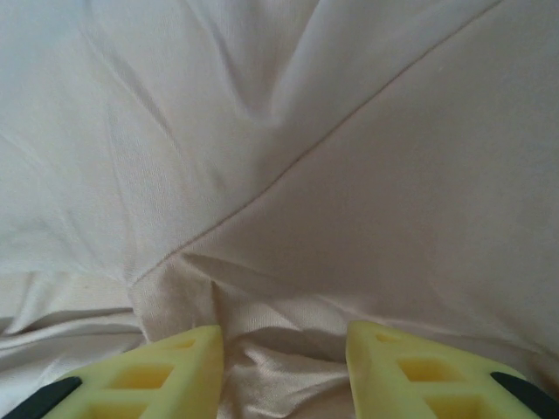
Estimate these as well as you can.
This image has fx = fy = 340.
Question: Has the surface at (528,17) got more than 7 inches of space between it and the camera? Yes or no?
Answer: no

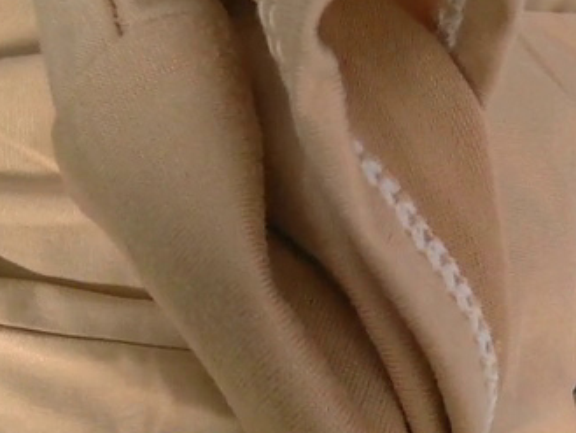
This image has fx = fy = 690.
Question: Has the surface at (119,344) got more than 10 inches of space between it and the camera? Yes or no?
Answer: no

